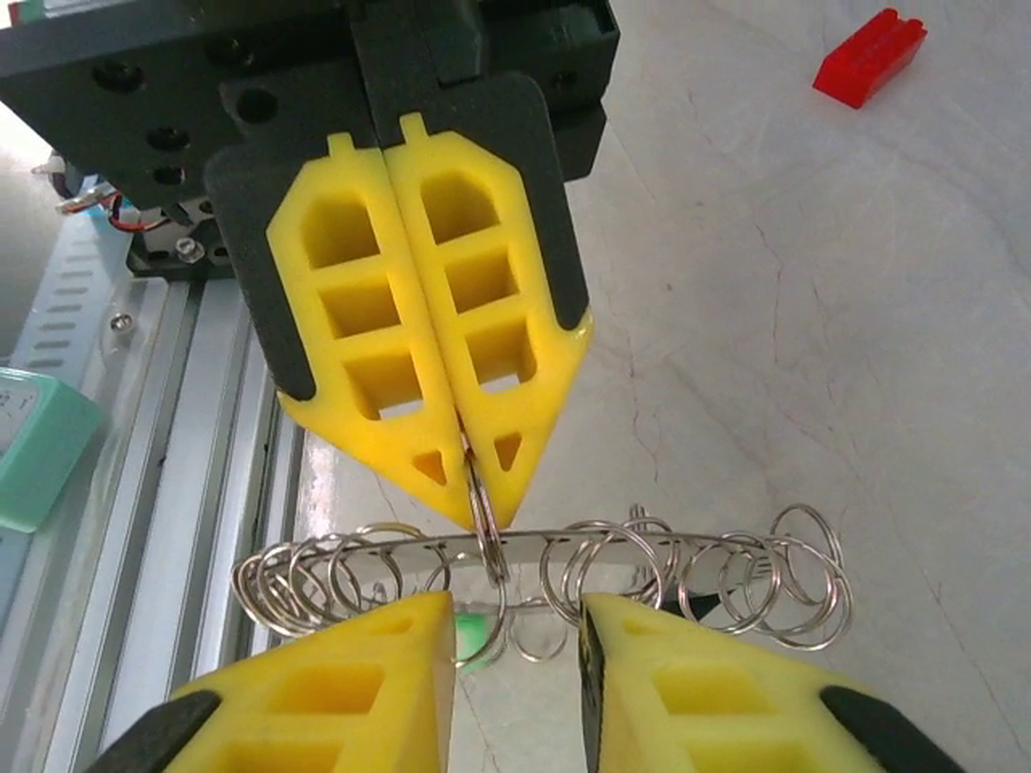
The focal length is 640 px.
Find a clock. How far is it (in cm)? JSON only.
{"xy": [49, 422], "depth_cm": 25.8}
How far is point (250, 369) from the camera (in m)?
0.302
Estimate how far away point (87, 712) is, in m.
0.233
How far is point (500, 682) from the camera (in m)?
0.233
